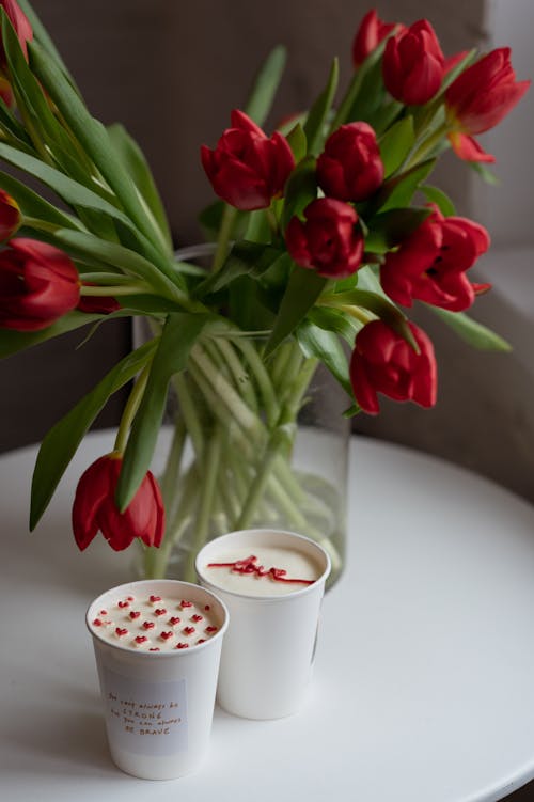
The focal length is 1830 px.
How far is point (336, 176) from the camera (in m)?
1.01
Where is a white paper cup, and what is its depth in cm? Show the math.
Position in the image: (159, 689)
Edge pixels: (157, 779), (161, 580)
Apparent size = √((161 - 157)² + (779 - 580)²) = 199 px
Real size ≈ 11.7 cm
Depth = focal length × real size / apparent size = 1830 × 11.7 / 199 = 107.6 cm
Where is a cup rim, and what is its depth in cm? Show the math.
Position in the image: (158, 654)
Edge pixels: (85, 619), (229, 622)
Apparent size = √((229 - 85)² + (622 - 619)²) = 144 px
Real size ≈ 8.2 cm
Depth = focal length × real size / apparent size = 1830 × 8.2 / 144 = 104.2 cm
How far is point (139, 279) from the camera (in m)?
1.12
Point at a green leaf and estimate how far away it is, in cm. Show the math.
Position in the image: (91, 138)
Edge pixels: (31, 44), (157, 247)
Apparent size = √((157 - 31)² + (247 - 44)²) = 239 px
Real size ≈ 14.5 cm
Depth = focal length × real size / apparent size = 1830 × 14.5 / 239 = 111.0 cm
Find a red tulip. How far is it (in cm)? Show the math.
Position in the image: (482, 101)
Edge pixels: (457, 154), (507, 47)
Apparent size = √((507 - 457)² + (154 - 47)²) = 118 px
Real size ≈ 7.2 cm
Depth = focal length × real size / apparent size = 1830 × 7.2 / 118 = 111.7 cm
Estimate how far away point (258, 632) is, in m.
1.12
